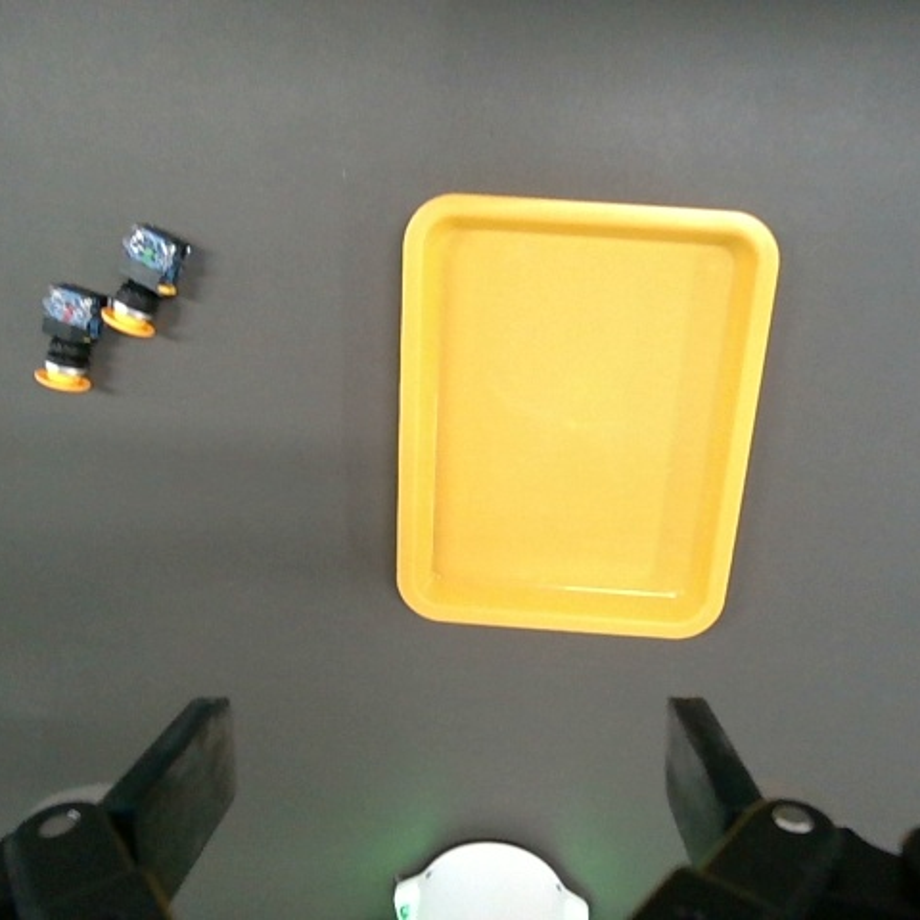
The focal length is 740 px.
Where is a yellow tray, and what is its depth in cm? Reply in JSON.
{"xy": [583, 340], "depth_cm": 56.5}
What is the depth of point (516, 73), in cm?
51.6
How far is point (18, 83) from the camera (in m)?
0.54
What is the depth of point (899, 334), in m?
0.55
